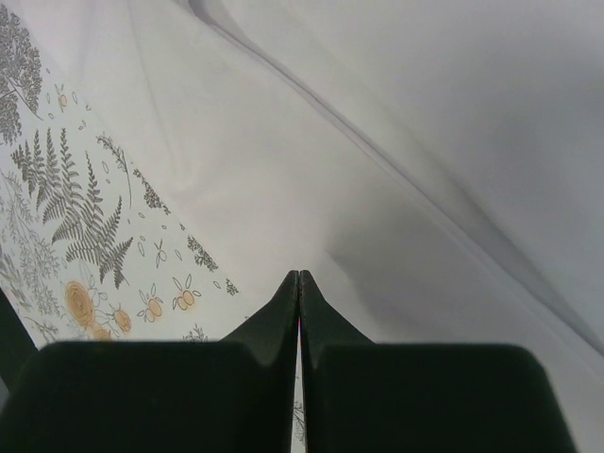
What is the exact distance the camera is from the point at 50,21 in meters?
0.24

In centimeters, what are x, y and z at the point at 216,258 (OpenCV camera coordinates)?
(-4.9, 1.6, 21.1)

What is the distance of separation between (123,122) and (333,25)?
14.6cm

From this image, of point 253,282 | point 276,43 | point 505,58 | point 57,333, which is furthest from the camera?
point 57,333

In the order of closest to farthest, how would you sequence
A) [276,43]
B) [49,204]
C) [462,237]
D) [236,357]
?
[236,357]
[462,237]
[276,43]
[49,204]

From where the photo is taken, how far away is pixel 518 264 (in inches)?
5.32

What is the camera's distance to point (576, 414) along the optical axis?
0.444 feet

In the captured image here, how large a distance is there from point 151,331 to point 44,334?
0.548ft

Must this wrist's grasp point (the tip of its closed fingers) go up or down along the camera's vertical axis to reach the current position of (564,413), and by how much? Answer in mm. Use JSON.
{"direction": "down", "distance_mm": 49}

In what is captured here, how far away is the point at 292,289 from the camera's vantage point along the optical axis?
0.12m

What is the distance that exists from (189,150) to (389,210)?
115mm

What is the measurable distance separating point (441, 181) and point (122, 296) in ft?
0.77

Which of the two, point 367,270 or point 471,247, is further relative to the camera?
point 367,270

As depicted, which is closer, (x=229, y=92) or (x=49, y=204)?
(x=229, y=92)

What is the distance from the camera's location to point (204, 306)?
0.23 meters

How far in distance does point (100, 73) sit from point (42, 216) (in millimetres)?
144

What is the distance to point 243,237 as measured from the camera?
0.20 metres

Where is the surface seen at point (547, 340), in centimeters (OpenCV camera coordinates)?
(9.1, 4.1, 13.7)

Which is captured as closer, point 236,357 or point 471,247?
point 236,357

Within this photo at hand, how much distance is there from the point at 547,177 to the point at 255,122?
0.405 feet

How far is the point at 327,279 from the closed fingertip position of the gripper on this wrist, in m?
0.03

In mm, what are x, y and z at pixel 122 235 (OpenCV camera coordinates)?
(-123, 3, 252)

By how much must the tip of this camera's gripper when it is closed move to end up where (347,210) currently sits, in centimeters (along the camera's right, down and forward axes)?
(2.1, -2.8, 1.5)

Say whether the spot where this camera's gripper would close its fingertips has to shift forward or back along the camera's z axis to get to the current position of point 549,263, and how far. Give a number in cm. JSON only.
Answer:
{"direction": "back", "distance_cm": 1.9}

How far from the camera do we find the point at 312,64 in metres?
0.16

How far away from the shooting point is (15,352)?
0.39m

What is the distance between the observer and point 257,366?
4.2cm
